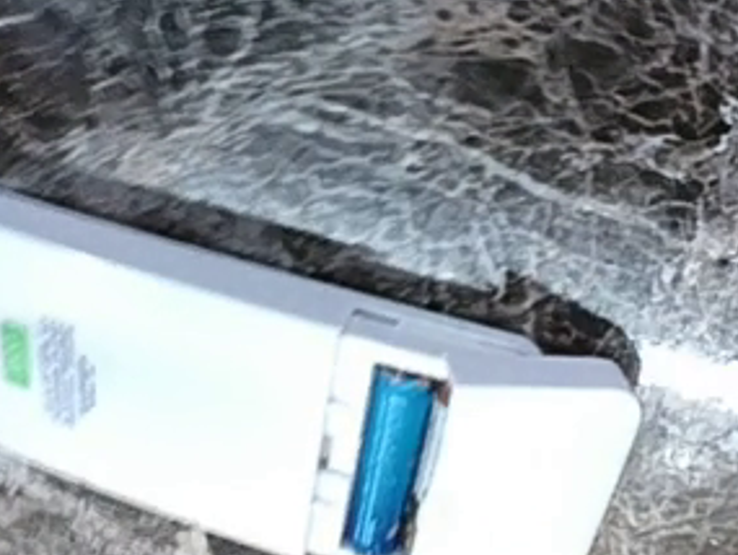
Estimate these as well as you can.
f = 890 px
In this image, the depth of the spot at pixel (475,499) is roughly 5.9 inches.
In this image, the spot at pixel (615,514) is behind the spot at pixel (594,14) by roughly 1.4 inches.
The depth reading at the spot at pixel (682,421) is 6.1 inches.
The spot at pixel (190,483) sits 6.6 inches from the camera.
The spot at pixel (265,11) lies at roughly 5.7 inches from the camera.
